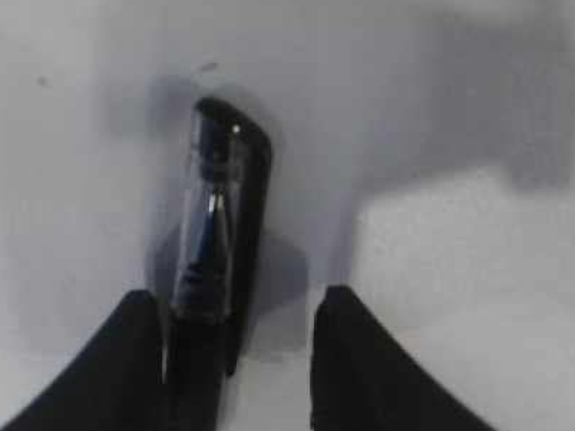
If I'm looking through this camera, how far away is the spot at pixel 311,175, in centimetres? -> about 11.8 centimetres
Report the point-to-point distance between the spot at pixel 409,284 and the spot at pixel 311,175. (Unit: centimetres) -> about 2.7 centimetres
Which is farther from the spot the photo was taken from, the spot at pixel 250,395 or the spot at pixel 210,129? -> the spot at pixel 250,395
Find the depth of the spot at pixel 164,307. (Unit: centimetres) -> about 12.6 centimetres
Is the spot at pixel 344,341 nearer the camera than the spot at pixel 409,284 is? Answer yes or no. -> yes
